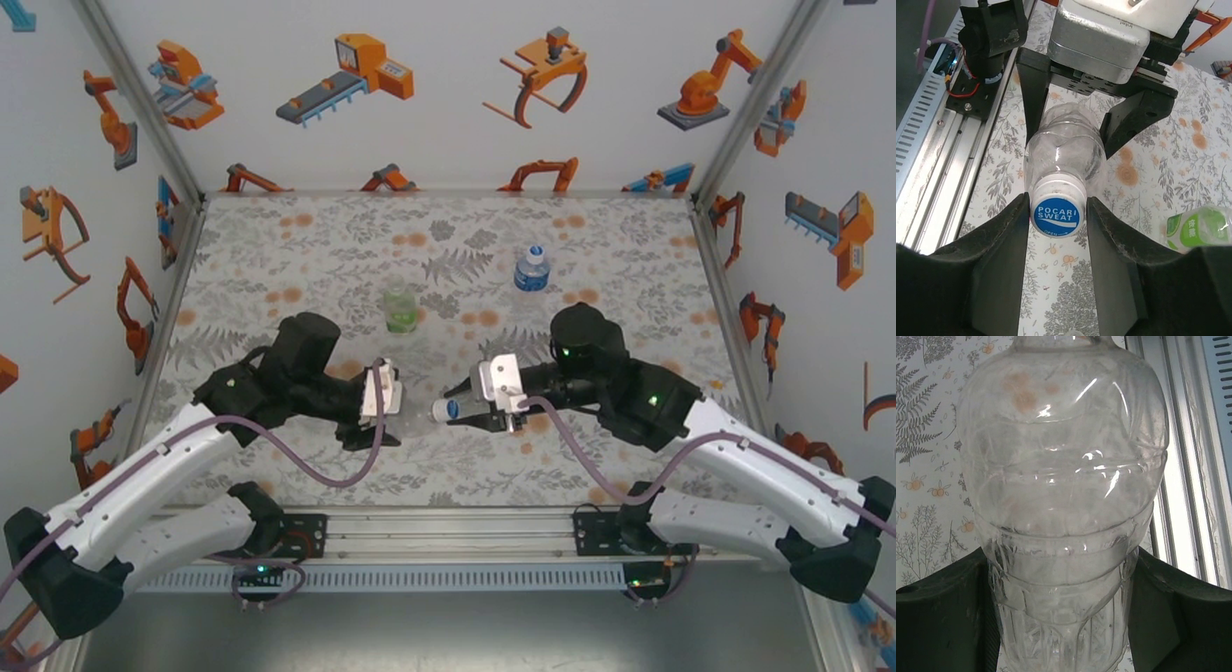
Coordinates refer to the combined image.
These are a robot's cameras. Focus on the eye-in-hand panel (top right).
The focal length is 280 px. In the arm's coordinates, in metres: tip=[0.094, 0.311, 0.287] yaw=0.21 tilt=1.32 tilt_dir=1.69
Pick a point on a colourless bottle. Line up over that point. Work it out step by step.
Colourless bottle: pixel (1063, 149)
Going straight down, the gripper lands at: (1058, 202)
Offset right in the image: about 0.007 m
Offset up in the image: about 0.039 m
Image right, in the arm's axes = (cos(yaw), sin(yaw)) = (cos(0.21), sin(0.21)) = (0.978, 0.208)
Image up, in the arm's axes = (-sin(yaw), cos(yaw)) = (-0.208, 0.978)
Move = offset right * image right + offset up * image up = 0.007 * (0.978, 0.208) + 0.039 * (-0.208, 0.978) = (-0.001, 0.040) m
New position = tip + move = (0.094, 0.311) + (-0.001, 0.040) = (0.093, 0.351) m
Distance to move = sqrt((-0.001)^2 + 0.040^2) = 0.040 m
Lined up before moving (within 0.02 m)? 0.040 >= 0.02, so no
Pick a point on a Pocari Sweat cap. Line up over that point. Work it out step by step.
Pocari Sweat cap: pixel (1056, 214)
Going straight down, the gripper lands at: (1058, 202)
Offset right in the image: about -0.001 m
Offset up in the image: about -0.007 m
Image right, in the arm's axes = (cos(yaw), sin(yaw)) = (cos(0.21), sin(0.21)) = (0.978, 0.208)
Image up, in the arm's axes = (-sin(yaw), cos(yaw)) = (-0.208, 0.978)
Move = offset right * image right + offset up * image up = -0.001 * (0.978, 0.208) + (-0.007) * (-0.208, 0.978) = (0.000, -0.007) m
New position = tip + move = (0.094, 0.311) + (0.000, -0.007) = (0.094, 0.304) m
Distance to move = sqrt(0.000^2 + (-0.007)^2) = 0.007 m
Lined up before moving (within 0.02 m)? 0.007 < 0.02, so yes
